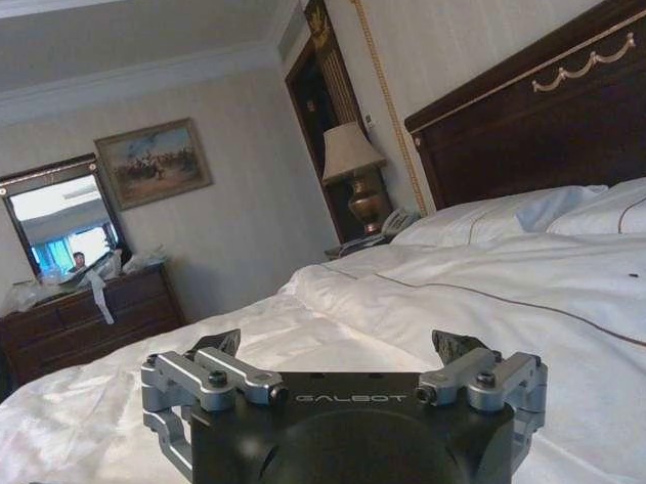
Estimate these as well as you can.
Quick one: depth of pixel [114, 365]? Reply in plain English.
Looking through the camera, pixel [114, 365] is about 136.6 cm away.
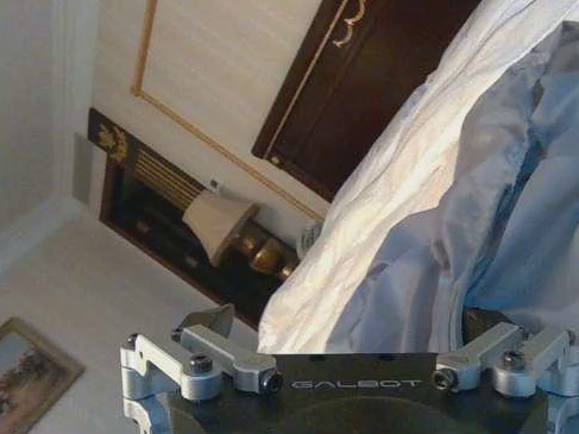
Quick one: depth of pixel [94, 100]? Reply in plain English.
Looking through the camera, pixel [94, 100] is about 302.7 cm away.
